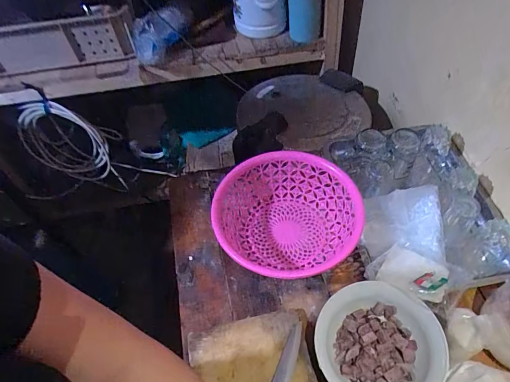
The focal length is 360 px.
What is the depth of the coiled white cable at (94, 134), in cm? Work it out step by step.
Edge pixels: (18, 117), (112, 168)
Actual size ≈ 39.1 cm
Size in pixels = √((112 - 18)² + (168 - 117)²) = 107 px
Depth = focal length × actual size / size in pixels = 360 × 39.1 / 107 = 131.6 cm
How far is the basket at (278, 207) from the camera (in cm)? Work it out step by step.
Edge pixels: (210, 214), (365, 214)
Actual size ≈ 28.8 cm
Size in pixels = 365 - 210 = 155 px
Depth = focal length × actual size / size in pixels = 360 × 28.8 / 155 = 66.9 cm
